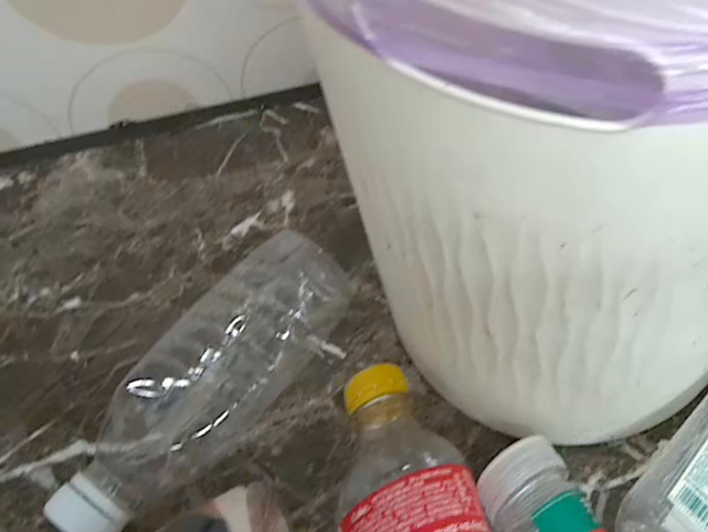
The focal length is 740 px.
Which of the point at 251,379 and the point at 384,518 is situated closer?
the point at 384,518

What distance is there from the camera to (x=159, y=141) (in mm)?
564

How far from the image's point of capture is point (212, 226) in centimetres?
51.7

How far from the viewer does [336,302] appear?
0.445m

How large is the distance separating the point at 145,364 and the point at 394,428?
13.1 centimetres

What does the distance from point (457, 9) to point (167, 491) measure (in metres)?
0.314

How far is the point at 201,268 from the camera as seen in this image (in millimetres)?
502

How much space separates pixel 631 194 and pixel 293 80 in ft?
1.406

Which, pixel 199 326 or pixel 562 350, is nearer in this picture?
pixel 562 350

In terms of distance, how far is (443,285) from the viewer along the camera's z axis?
0.314m

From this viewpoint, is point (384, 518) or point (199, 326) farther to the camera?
point (199, 326)

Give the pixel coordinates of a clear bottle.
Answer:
[222, 371]

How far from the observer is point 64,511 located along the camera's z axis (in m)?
0.399

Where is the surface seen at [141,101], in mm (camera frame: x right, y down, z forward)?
(-144, -115, 599)

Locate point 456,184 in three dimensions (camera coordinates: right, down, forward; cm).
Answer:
(3.4, -2.5, 24.7)

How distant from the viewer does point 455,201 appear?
255mm

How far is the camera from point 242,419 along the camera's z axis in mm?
426

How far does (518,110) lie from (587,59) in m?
0.029
